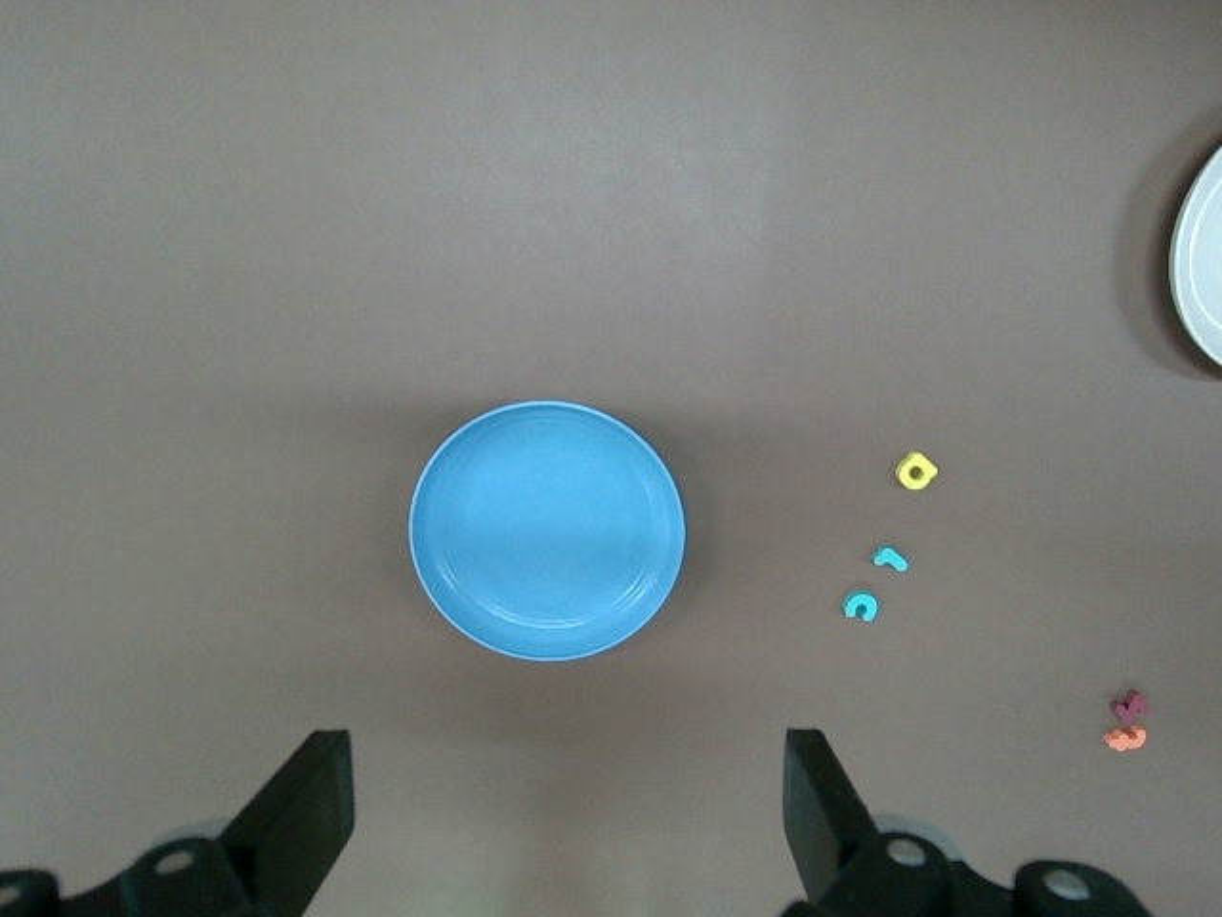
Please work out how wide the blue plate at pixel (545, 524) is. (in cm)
Roughly 19.7 centimetres.
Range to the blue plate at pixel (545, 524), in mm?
About 554 millimetres from the camera.
